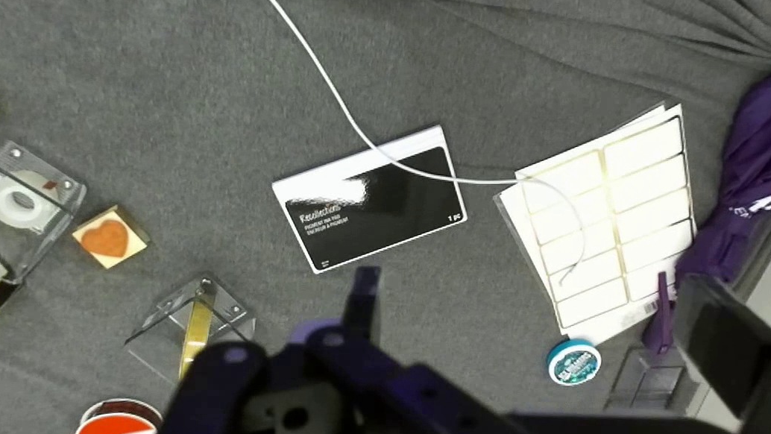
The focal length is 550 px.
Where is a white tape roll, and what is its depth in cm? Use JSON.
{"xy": [5, 204], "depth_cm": 53.9}
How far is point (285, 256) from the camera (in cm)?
64.1
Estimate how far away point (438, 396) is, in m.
0.092
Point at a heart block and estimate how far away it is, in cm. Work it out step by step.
Location: (110, 238)
Edges: (95, 216), (122, 261)
Size in pixels = sqrt((122 - 95)^2 + (261 - 216)^2) = 52 px
Real size: about 5.5 cm
Distance = focal length * real size / size in pixels = 550 * 5.5 / 52 = 58.2 cm
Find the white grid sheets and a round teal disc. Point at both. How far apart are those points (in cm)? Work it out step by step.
White grid sheets: at (612, 221), depth: about 70.8 cm
Round teal disc: at (574, 363), depth: about 80.1 cm
Offset across the image: about 20.7 cm
Depth offset = 80.1 - 70.8 = 9.3 cm
Distance = sqrt(offset across the image^2 + depth offset^2) = sqrt(20.7^2 + 9.3^2) = 22.7 cm
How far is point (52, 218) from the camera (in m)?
0.552
